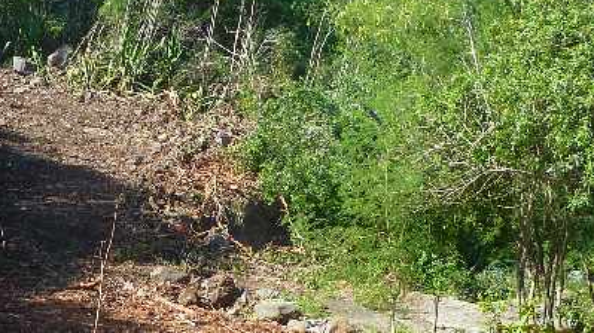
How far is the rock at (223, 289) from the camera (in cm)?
869.5
